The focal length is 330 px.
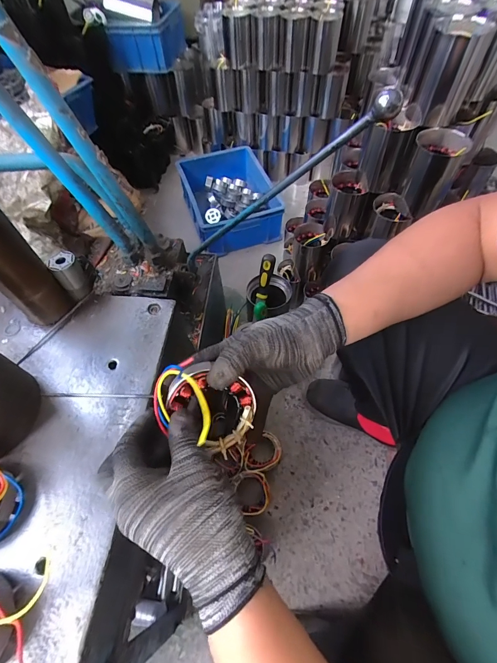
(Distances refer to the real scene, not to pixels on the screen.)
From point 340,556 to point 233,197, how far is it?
1.062 m

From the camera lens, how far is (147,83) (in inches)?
53.26

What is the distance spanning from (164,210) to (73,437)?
3.678 ft

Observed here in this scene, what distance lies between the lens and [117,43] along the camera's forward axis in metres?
1.204

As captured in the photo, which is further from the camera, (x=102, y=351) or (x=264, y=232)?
(x=264, y=232)

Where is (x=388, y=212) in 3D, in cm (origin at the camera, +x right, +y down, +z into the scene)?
(30.9, -26.4, 72.6)

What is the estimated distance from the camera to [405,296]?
360 millimetres

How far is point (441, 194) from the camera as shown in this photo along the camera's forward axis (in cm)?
64.8

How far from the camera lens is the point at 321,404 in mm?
834

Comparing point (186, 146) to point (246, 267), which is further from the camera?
point (186, 146)

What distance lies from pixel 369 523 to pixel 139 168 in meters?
1.449

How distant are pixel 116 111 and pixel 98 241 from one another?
855mm

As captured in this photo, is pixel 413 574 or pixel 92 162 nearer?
pixel 413 574

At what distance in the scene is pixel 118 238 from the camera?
608 millimetres

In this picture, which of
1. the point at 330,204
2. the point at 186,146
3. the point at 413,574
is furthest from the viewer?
the point at 186,146

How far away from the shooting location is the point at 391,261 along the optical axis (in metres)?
0.364

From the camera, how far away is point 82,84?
1023mm

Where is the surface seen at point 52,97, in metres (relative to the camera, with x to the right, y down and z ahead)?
(-0.242, -0.288, 0.403)

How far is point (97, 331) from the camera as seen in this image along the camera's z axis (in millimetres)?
482

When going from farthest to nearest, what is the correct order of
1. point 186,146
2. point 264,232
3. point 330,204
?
1. point 186,146
2. point 264,232
3. point 330,204

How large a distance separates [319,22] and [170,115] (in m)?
0.724

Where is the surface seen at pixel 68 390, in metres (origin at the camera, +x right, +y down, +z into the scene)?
(-0.237, 0.078, 0.430)

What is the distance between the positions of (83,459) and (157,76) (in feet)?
5.061
